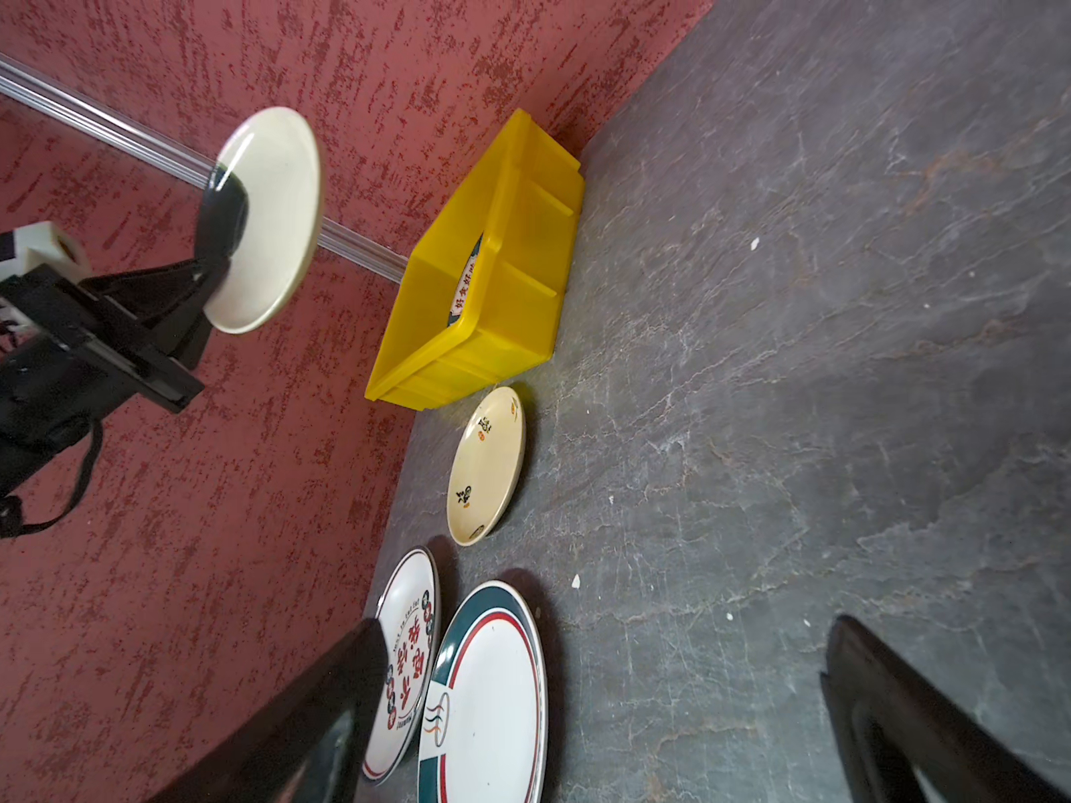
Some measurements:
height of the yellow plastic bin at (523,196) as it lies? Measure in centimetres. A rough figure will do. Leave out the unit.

10

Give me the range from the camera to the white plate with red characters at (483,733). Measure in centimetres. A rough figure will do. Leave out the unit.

34

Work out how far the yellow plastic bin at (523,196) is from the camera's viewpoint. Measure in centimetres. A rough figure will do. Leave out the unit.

44

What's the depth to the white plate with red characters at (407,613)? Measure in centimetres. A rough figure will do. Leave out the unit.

51

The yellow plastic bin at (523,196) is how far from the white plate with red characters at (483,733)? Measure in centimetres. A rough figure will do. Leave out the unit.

43

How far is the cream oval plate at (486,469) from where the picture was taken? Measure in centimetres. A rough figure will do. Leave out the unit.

48

